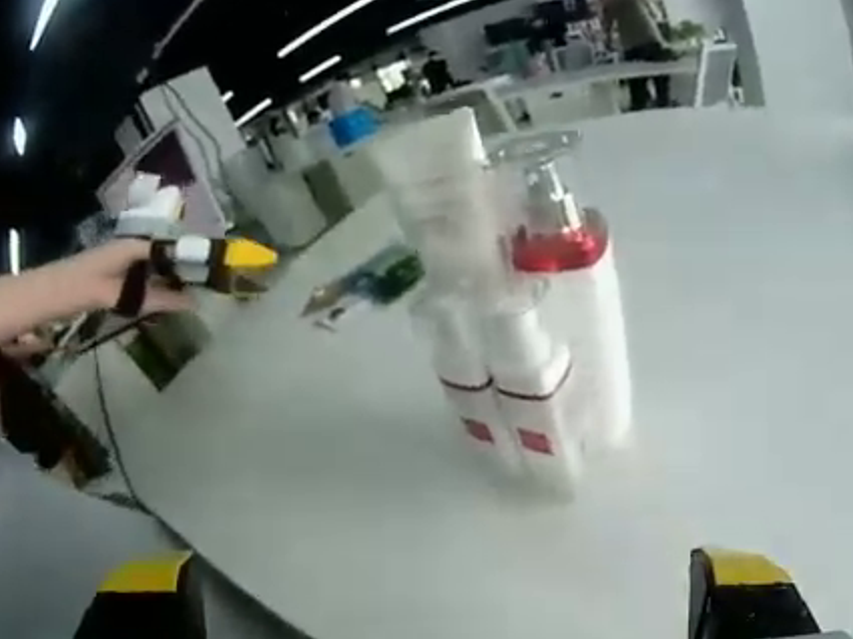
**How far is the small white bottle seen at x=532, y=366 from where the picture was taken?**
Looks like 16.0 centimetres.

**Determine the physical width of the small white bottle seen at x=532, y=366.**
Around 3.1 centimetres across.

